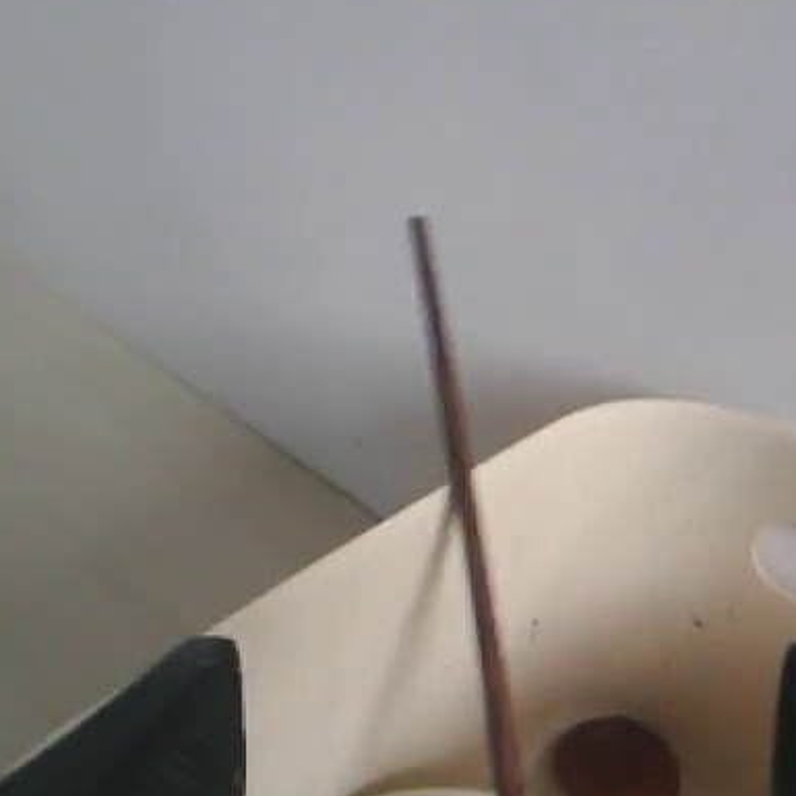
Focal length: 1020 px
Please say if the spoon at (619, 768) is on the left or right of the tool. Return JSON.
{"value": "right"}

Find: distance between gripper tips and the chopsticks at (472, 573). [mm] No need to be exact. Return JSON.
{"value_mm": 161}

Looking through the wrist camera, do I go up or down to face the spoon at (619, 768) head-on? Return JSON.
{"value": "down"}

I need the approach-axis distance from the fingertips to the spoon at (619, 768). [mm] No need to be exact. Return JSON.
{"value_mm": 189}

